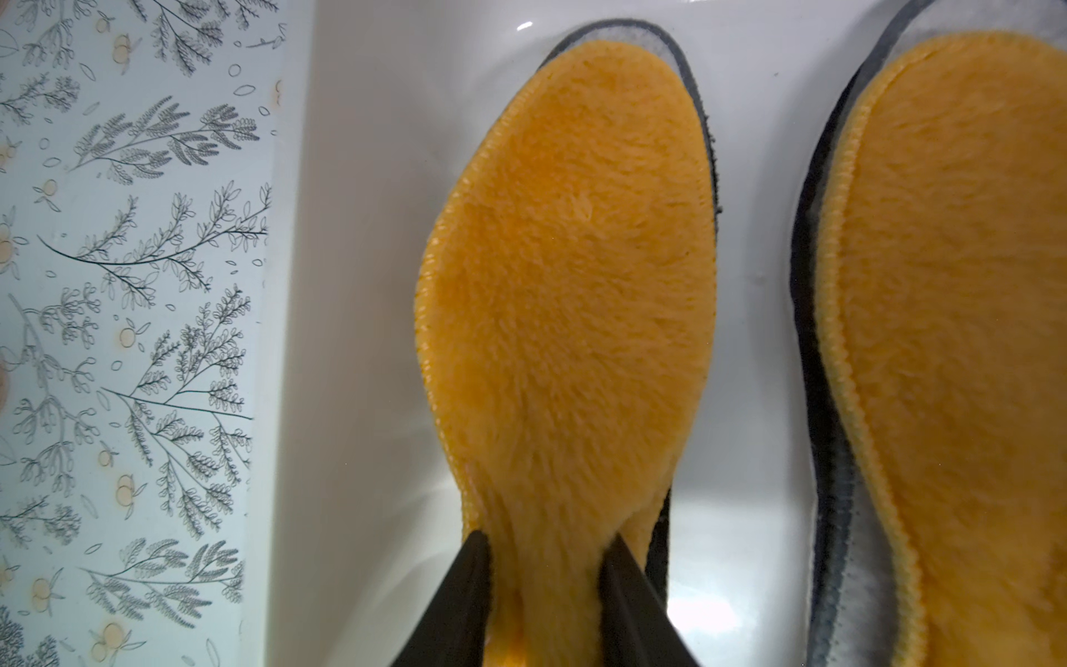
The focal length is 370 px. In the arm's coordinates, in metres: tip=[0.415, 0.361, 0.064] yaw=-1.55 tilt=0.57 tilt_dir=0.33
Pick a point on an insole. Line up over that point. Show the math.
Insole: pixel (942, 225)
Spot straight below the gripper: (540, 549)
Gap right in the picture ≈ 0.102 m
Gap up in the picture ≈ 0.078 m
Picture right, in the arm's axes = (cos(yaw), sin(yaw)) = (cos(-1.55), sin(-1.55)) = (0.021, -1.000)
Picture up, in the arm's axes = (-sin(yaw), cos(yaw)) = (1.000, 0.021)
Move = gap right * picture right + gap up * picture up = 0.102 * (0.021, -1.000) + 0.078 * (1.000, 0.021) = (0.080, -0.100) m
New position = tip + move = (0.415, 0.361) + (0.080, -0.100) = (0.495, 0.261) m
Distance to move = sqrt(0.080^2 + (-0.100)^2) = 0.128 m
Lined up before moving (within 0.02 m)? 0.128 >= 0.02, so no
